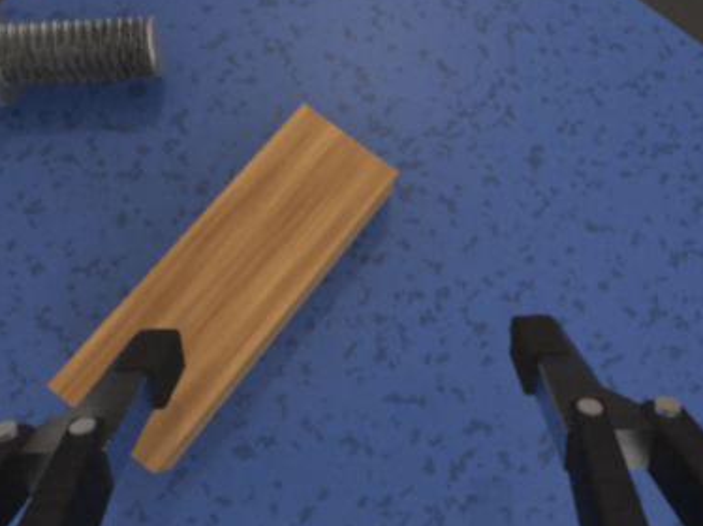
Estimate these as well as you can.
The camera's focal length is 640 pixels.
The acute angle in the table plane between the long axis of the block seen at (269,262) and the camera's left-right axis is 53°.
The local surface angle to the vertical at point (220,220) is 90°.
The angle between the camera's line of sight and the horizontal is 76°.
